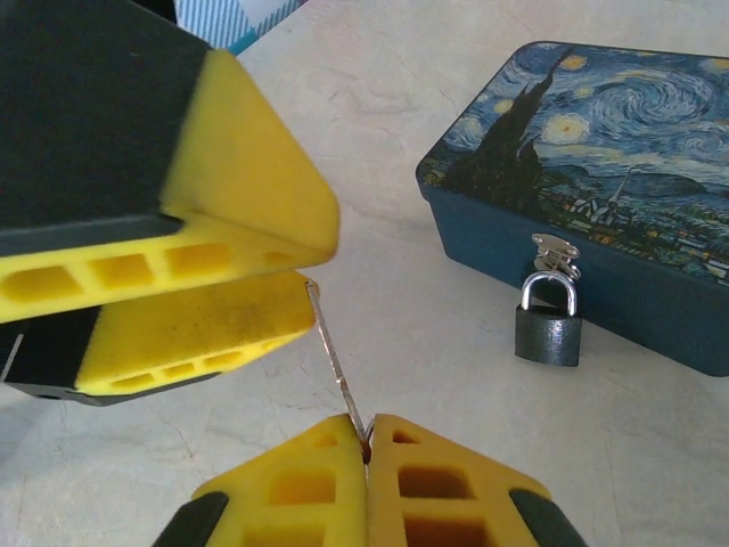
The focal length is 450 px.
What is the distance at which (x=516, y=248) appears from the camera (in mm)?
233

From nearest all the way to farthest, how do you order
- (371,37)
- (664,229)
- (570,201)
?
(664,229), (570,201), (371,37)

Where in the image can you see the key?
(336,362)

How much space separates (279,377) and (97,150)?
24.9 centimetres

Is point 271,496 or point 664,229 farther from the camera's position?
point 664,229

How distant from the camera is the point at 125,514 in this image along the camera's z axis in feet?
0.904

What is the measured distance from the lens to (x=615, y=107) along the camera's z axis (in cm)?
22.4

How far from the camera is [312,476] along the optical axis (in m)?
0.072

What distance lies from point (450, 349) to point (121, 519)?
0.229 metres

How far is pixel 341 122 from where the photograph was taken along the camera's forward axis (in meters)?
0.430

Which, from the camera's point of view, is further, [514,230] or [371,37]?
[371,37]

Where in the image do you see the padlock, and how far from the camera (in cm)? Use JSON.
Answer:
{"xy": [548, 324], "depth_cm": 22.4}

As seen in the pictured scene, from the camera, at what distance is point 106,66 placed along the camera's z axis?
6.5 cm

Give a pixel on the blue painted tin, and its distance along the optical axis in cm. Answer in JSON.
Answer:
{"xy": [615, 160], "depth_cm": 20.7}

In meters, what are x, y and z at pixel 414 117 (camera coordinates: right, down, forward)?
(0.049, -0.139, 0.396)

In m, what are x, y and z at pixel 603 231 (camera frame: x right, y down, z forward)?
(0.104, -0.018, 0.189)

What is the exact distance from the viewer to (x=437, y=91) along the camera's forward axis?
0.406m

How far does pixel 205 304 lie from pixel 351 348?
0.175 metres

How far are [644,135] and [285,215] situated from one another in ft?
0.677

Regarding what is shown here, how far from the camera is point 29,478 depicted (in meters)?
0.318
